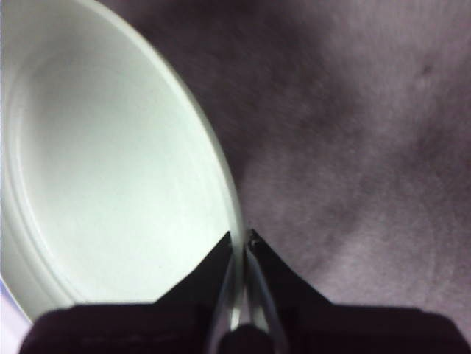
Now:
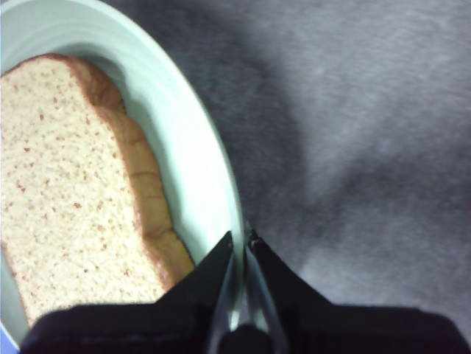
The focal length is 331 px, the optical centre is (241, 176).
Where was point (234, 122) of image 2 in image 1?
[207, 97]
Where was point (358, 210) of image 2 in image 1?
[293, 156]
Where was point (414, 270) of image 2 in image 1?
[330, 195]
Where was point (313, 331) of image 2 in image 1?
on the gripper
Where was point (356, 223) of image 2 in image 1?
[292, 166]
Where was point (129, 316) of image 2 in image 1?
on the gripper
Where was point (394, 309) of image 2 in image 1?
on the gripper
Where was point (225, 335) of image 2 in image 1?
on the gripper
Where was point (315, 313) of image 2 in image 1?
on the gripper
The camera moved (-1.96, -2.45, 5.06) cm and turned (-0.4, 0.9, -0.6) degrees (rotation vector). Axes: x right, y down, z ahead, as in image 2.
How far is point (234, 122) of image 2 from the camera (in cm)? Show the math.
Same point in image 1: (207, 97)
Lens distortion: small
With the camera's turn undone = (207, 97) rotated by (0.4, -0.9, 0.6) degrees = (203, 94)
Disparity in x = 203 - 234 = -31 px
Pixels from centre = 203 - 241 = -38 px
Depth = (focal length × move right - pixels from centre × move ahead) / disparity = (331 × (-1.96) - (-38) × 5.06) / (-31) = (-648.76 - (-192.28)) / (-31) = -456.48 / (-31) = 14.7 cm
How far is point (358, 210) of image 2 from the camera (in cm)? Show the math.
Same point in image 1: (293, 156)
Lens distortion: small
With the camera's turn undone = (293, 156) rotated by (0.4, -0.9, 0.6) degrees = (288, 154)
Disparity in x = 288 - 358 = -70 px
Pixels from centre = 288 - 241 = 47 px
Depth = (focal length × move right - pixels from centre × move ahead) / disparity = (331 × (-1.96) - 47 × 5.06) / (-70) = (-648.76 - 237.82) / (-70) = -886.58 / (-70) = 12.7 cm
